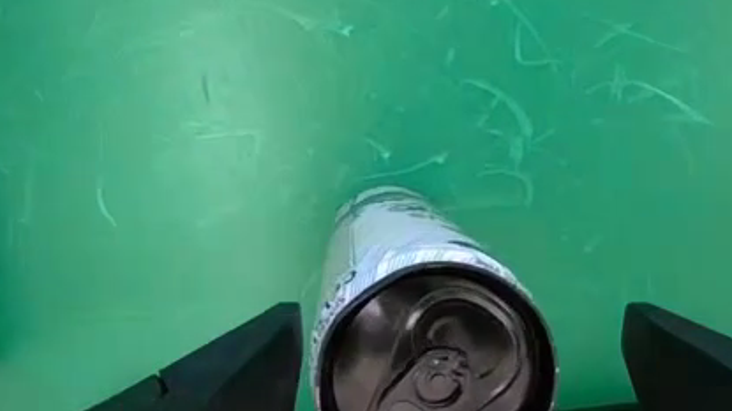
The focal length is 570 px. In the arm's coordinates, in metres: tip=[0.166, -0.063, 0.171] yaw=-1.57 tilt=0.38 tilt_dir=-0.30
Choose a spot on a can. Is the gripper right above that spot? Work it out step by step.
Can: pixel (434, 371)
Where the gripper would land: (438, 309)
Error right in the image ≈ -0.001 m
Error up in the image ≈ -0.016 m
Image right, in the arm's axes = (cos(yaw), sin(yaw)) = (cos(-1.57), sin(-1.57)) = (0.001, -1.000)
Image up, in the arm's axes = (-sin(yaw), cos(yaw)) = (1.000, 0.001)
Move = error right × image right + error up × image up = -0.001 × (0.001, -1.000) + (-0.016) × (1.000, 0.001) = (-0.016, 0.001) m
Goal = tip + move = (0.166, -0.063) + (-0.016, 0.001) = (0.150, -0.062) m
Length of the move = √((-0.016)² + 0.001²) = 0.016 m
Lined up (within 0.02 m)? 0.016 < 0.02, so yes
